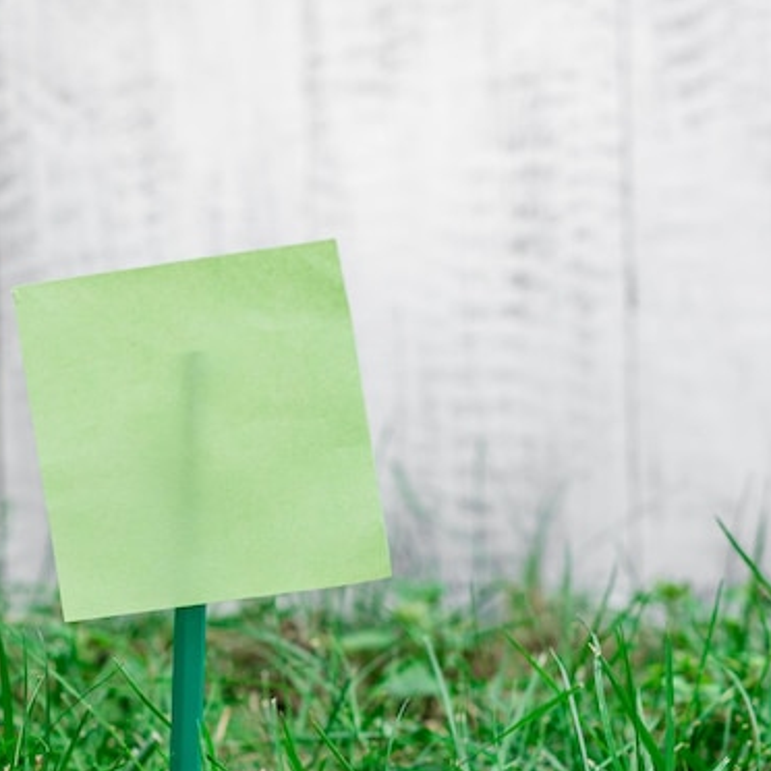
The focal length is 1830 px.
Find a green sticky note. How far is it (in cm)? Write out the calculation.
Location: (200, 430)
Edge pixels: (129, 272), (274, 591)
Apparent size = sqrt((274 - 129)**2 + (591 - 272)**2) = 350 px
Real size ~ 7.9 cm
Depth = focal length * real size / apparent size = 1830 * 7.9 / 350 = 41.3 cm
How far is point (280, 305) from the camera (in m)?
0.411
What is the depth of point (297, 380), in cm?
41.3
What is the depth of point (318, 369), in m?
0.412
